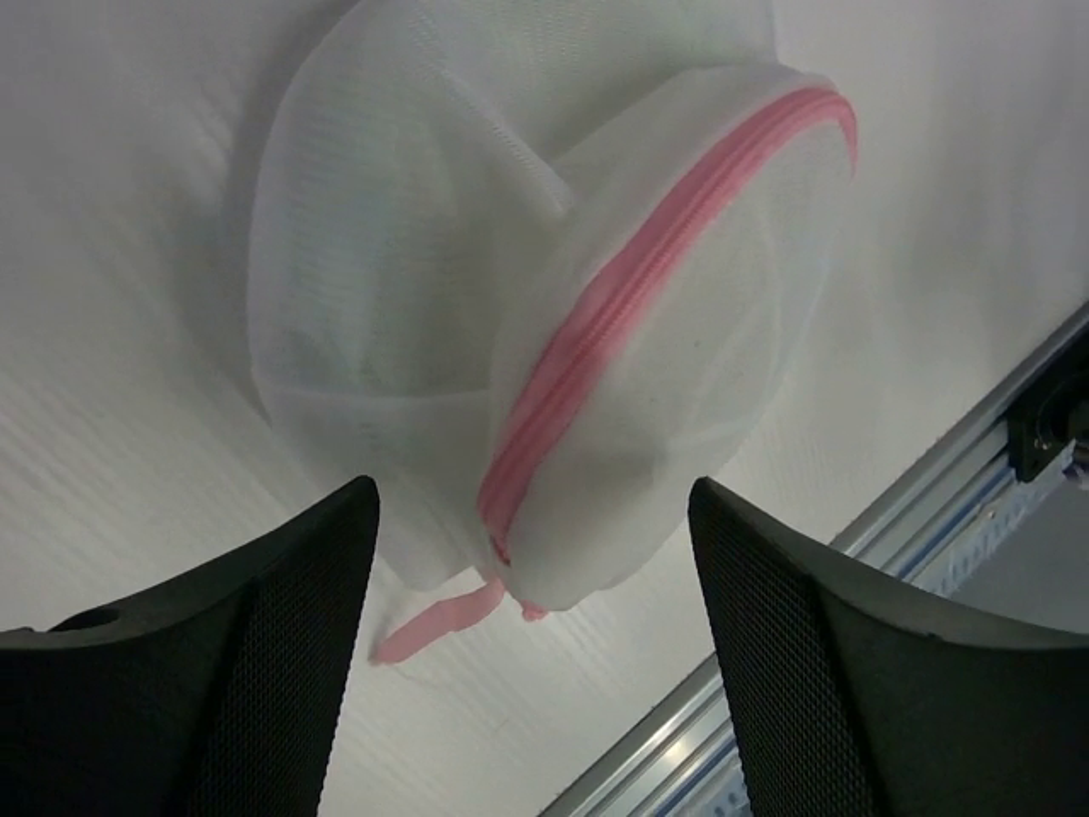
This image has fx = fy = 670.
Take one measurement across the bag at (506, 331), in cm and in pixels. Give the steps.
Actual span ≈ 14.7 cm
Edge pixels: (250, 331), (802, 331)
Span in pixels = 802 - 250 = 552 px
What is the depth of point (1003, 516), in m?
0.451
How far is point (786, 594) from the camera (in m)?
0.096
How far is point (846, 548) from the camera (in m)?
0.368
